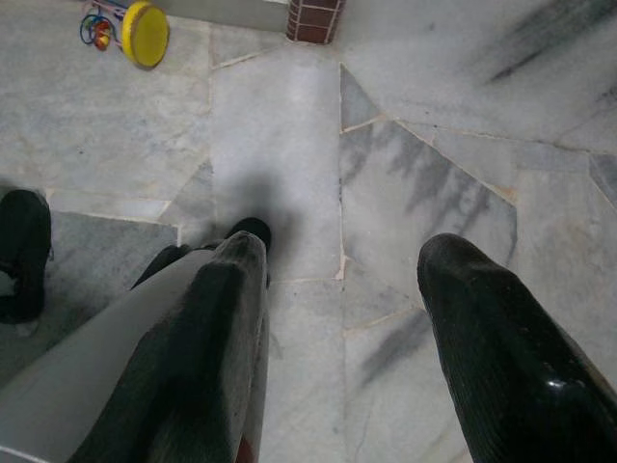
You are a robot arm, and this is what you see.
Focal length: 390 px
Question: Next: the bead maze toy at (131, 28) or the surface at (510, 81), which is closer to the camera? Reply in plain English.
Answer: the bead maze toy at (131, 28)

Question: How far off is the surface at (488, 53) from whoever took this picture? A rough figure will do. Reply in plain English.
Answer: 26 inches or so.

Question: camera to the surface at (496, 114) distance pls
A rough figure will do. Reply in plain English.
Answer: Roughly 26 inches.

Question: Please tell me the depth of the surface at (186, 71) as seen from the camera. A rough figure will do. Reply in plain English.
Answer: 24 inches or so.

